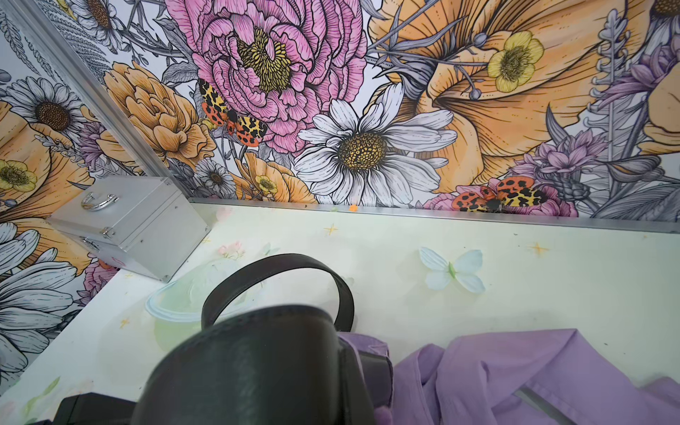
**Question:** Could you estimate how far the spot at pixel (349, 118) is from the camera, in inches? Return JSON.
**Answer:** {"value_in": 17.3}

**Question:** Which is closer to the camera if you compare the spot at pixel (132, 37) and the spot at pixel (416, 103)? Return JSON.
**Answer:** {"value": "spot at pixel (416, 103)"}

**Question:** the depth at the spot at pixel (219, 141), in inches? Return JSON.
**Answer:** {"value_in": 22.7}

